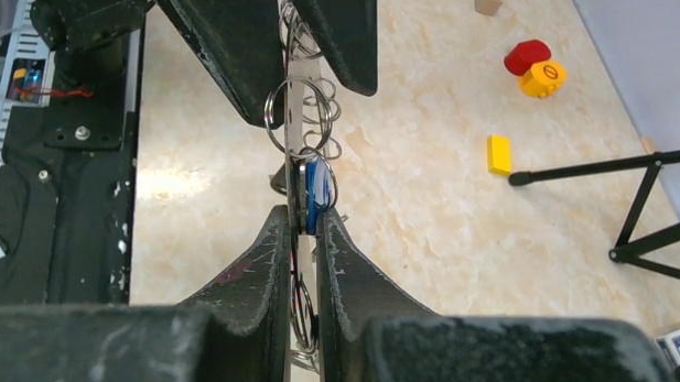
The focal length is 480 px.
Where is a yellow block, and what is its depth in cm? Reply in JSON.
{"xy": [497, 142], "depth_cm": 60.8}
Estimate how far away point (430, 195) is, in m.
0.555
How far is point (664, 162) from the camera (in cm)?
47.4
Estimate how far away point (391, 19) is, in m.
0.678
